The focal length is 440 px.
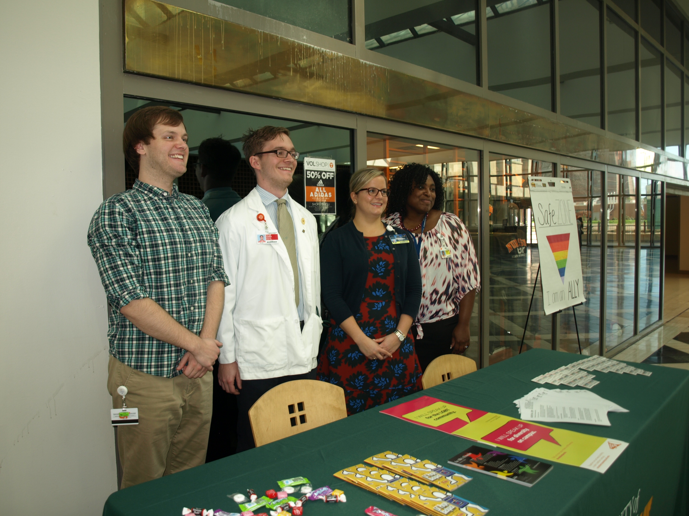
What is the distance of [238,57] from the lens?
6.86 ft

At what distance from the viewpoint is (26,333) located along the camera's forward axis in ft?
5.24

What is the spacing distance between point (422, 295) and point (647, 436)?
4.50 feet

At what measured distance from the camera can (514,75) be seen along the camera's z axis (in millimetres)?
4223

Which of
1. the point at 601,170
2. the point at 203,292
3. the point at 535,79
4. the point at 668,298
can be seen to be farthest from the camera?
the point at 668,298

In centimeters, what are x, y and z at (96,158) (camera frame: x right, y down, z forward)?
(-97, -39, 173)

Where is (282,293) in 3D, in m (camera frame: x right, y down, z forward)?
(-0.27, 0.15, 1.92)

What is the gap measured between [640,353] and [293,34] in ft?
18.3

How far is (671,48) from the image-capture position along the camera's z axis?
7500mm

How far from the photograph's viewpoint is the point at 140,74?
1.83m

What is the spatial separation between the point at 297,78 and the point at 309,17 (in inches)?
18.3

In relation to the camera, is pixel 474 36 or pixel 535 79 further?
pixel 535 79

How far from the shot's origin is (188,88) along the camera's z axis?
1.99 metres

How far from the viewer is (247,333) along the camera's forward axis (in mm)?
1863

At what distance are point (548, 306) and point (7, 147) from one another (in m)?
3.42

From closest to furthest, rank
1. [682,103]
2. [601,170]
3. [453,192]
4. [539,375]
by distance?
[539,375], [453,192], [601,170], [682,103]

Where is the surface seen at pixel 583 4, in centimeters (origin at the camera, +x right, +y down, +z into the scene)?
(276, -293, 512)

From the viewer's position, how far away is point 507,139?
3938mm

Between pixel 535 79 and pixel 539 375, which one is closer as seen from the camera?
pixel 539 375

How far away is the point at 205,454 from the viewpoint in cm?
176

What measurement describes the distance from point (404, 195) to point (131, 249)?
70.5 inches

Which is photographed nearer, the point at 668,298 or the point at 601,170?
the point at 601,170

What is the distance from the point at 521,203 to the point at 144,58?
3.53 m
